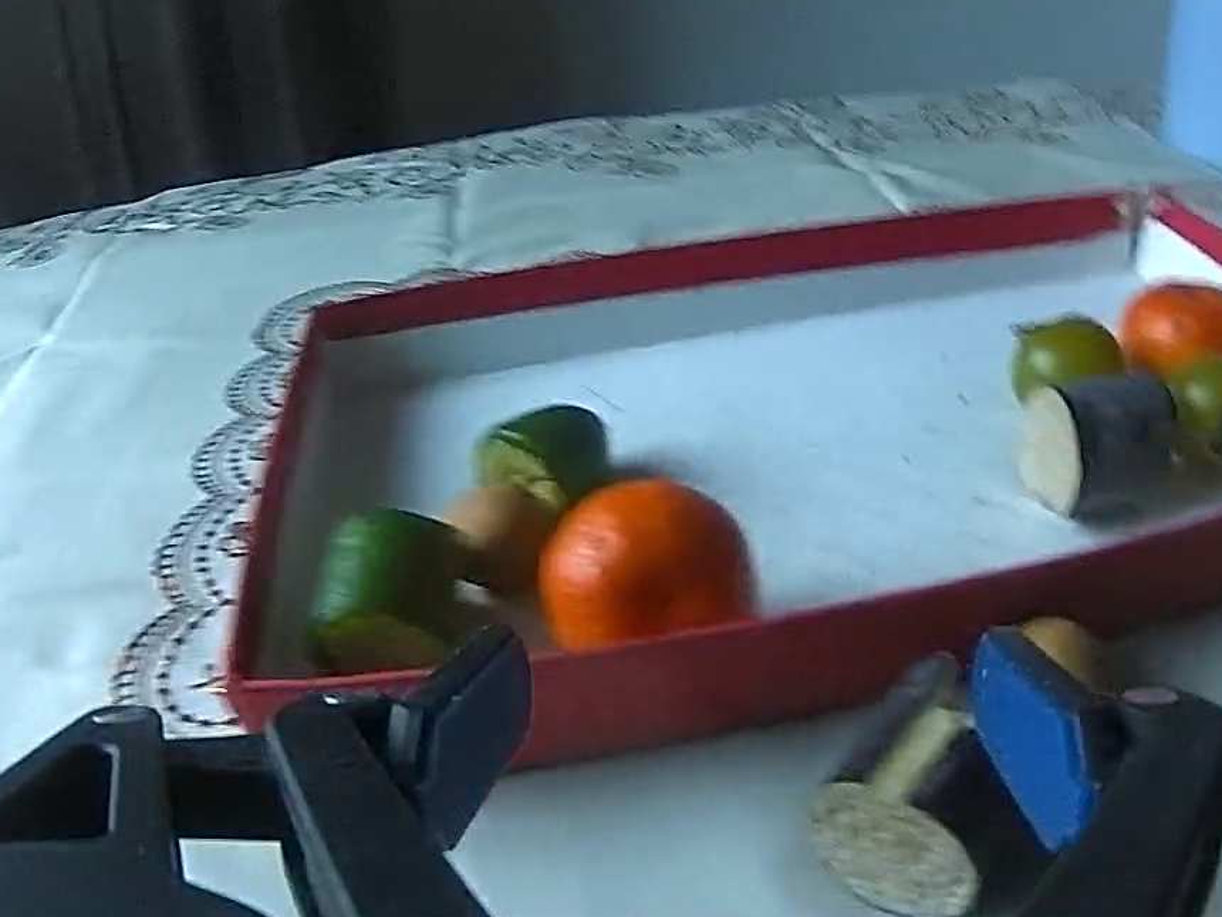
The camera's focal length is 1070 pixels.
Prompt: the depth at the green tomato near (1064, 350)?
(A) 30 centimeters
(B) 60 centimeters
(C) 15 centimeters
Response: A

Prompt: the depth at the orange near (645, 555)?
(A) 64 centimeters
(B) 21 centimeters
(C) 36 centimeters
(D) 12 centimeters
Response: B

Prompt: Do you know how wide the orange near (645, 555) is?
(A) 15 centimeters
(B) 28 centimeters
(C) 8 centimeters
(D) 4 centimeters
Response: D

